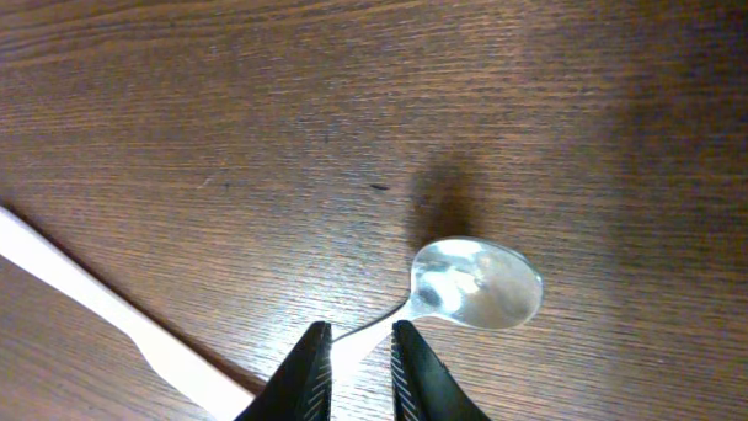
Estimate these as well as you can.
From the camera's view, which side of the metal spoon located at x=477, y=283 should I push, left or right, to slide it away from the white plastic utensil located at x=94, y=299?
Left.
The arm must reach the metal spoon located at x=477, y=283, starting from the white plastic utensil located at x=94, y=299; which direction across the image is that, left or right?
Right.
